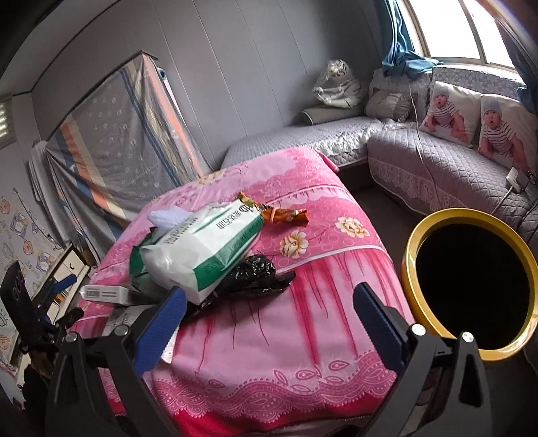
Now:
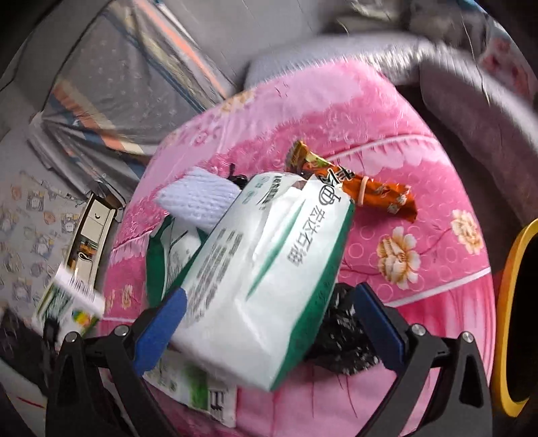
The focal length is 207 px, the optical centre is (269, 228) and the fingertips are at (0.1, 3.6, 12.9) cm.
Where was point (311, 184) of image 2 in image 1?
[236, 203]
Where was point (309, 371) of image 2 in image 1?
[232, 315]
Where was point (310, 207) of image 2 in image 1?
[233, 210]
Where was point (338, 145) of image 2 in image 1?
[269, 198]
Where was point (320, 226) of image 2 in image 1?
[237, 218]
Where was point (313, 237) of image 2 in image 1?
[232, 221]
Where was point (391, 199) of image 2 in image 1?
[288, 214]
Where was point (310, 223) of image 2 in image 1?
[232, 216]
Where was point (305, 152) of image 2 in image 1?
[242, 197]
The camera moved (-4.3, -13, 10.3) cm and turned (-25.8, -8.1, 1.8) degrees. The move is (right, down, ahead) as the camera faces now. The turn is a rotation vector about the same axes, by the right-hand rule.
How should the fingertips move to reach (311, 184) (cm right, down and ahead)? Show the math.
In image 1: (236, 203)
Lens distortion: small
Without the rotation = (236, 203) rotated by (25.8, 8.1, -1.8) degrees = (260, 97)
Parallax in y = 97 − 184 = -87 px
Pixels from centre = 97 − 228 = -131 px
Depth = (focal length × move down − pixels from centre × move ahead) ÷ parallax = (207 × (-13) − (-131) × 10.3) ÷ (-87) = (-2691 − (-1349.3)) ÷ (-87) = -1341.7 ÷ (-87) = 15.4 cm
Right of the camera ≈ 3.3 cm
Down from the camera ≈ -3.4 cm
From the fingertips = (right, down, depth) − fingertips = (3.3, -3.4, 15.4) − (0.1, 3.6, 12.9) = (3.2, -7.0, 2.5) cm
Between the fingers? no
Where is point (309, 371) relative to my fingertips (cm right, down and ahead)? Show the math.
In image 1: (232, 315)
Lens distortion: too large to triangulate
Estimated depth ≈ 14.5 cm
Right of the camera ≈ 3.4 cm
Down from the camera ≈ 12.3 cm
From the fingertips = (right, down, depth) − fingertips = (3.4, 12.3, 14.5) − (0.1, 3.6, 12.9) = (3.3, 8.7, 1.6) cm
Between the fingers? no
